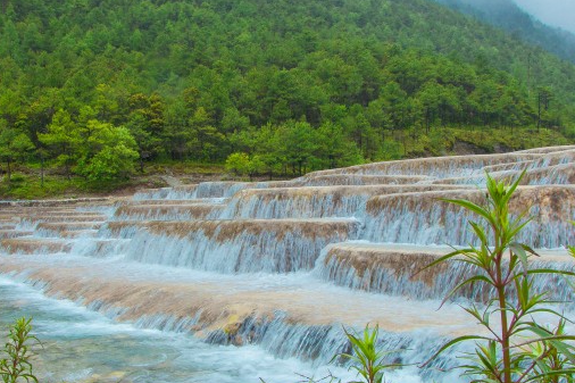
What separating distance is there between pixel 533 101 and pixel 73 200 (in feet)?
199

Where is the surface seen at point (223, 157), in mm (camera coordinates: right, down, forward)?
(-6569, -3465, 57092)

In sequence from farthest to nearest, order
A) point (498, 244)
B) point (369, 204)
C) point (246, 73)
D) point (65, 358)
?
point (246, 73)
point (369, 204)
point (65, 358)
point (498, 244)

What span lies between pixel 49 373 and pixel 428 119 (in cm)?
6766

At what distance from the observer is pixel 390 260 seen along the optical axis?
34.9 feet

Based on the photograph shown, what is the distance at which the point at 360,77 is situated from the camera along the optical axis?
75545 millimetres

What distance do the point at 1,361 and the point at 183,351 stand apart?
228 inches

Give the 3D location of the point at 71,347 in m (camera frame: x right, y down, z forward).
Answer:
(-3.43, 2.47, 8.70)

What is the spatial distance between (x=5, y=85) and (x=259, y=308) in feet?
225

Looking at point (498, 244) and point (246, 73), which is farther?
point (246, 73)

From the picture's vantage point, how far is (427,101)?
67487 mm

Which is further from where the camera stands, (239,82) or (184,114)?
(239,82)

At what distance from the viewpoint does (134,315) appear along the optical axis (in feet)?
35.1

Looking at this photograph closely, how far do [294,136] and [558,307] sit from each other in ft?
137

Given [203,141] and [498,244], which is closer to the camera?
[498,244]

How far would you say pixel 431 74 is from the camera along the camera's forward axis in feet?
249

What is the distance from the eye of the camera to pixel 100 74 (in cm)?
7468

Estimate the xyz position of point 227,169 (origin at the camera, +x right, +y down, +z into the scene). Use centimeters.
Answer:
(-564, -202, 5272)

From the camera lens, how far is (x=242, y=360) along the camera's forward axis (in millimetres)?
8111

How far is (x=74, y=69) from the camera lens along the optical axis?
248 feet

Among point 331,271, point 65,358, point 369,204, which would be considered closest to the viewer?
point 65,358

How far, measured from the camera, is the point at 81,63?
8010 cm

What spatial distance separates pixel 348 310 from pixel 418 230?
209 inches
